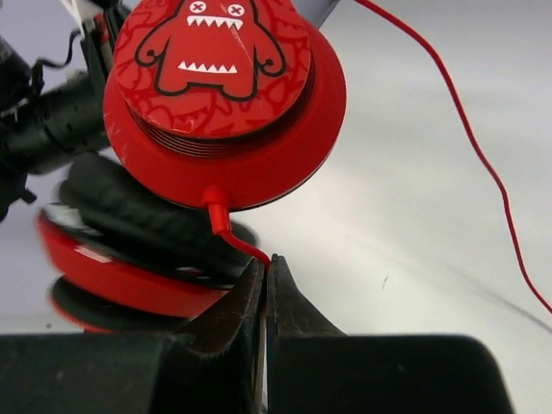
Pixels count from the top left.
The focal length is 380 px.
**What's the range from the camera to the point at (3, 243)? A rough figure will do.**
Somewhere near 63 cm.

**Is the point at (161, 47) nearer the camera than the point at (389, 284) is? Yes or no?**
Yes.

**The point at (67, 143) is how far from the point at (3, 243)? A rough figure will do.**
I get 47 cm.

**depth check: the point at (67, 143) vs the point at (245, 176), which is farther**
The point at (67, 143) is more distant.

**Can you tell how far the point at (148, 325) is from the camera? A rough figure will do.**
Maybe 18 cm.

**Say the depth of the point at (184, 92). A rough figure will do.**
That's 11 cm.

